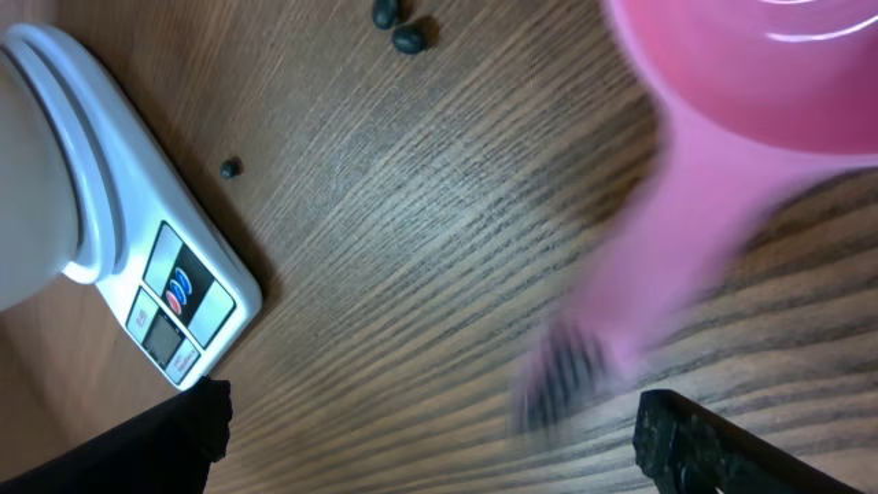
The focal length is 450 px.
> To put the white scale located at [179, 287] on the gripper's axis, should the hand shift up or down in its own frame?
down
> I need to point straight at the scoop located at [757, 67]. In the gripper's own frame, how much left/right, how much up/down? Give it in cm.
right by 6.7; up by 6.7
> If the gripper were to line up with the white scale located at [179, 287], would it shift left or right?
left
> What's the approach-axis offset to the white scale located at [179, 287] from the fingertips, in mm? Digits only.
134
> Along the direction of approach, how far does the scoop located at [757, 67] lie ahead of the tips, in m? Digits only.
0.027
